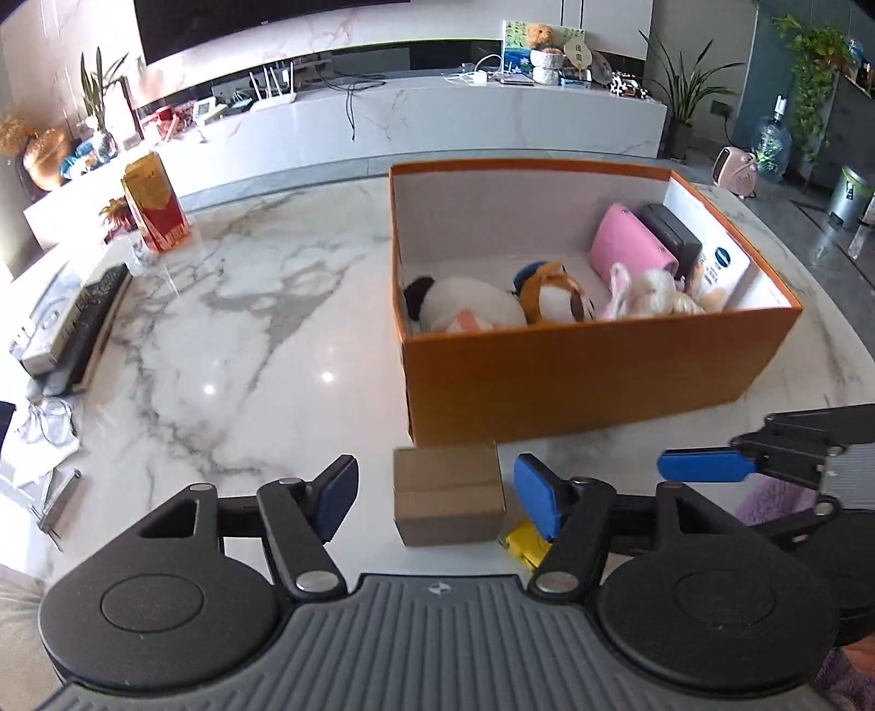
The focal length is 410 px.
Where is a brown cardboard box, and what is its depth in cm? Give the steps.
Location: (448, 490)
Edge pixels: (394, 497), (502, 493)
Apparent size = √((502 − 394)² + (497 − 493)²) = 108 px
True size ≈ 5.7 cm
Depth = focal length × true size ÷ apparent size = 410 × 5.7 ÷ 108 = 21.6 cm
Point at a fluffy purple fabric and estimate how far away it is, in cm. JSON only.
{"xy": [773, 497], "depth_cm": 23.9}
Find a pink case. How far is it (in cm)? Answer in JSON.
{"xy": [624, 240], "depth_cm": 34.9}
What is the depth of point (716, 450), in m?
0.174
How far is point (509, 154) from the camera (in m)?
1.605
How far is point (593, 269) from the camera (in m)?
0.413
